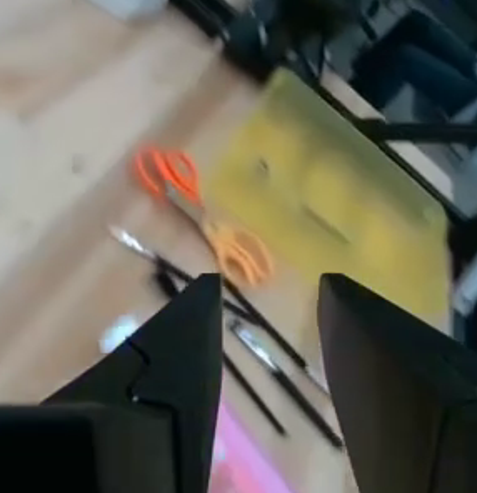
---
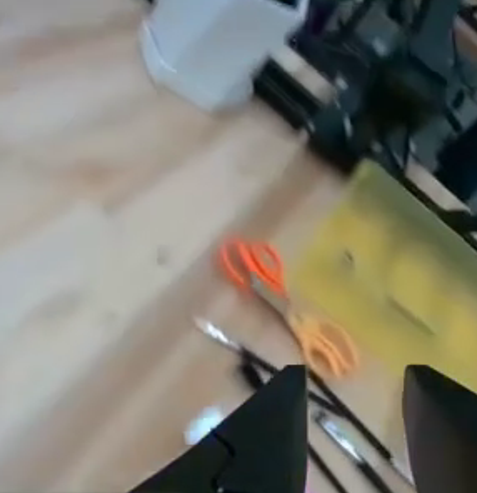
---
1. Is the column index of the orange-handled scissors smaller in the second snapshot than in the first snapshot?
no
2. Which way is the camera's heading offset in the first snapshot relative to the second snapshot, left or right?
right
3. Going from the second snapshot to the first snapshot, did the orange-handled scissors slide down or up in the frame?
up
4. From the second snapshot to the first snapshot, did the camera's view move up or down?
down
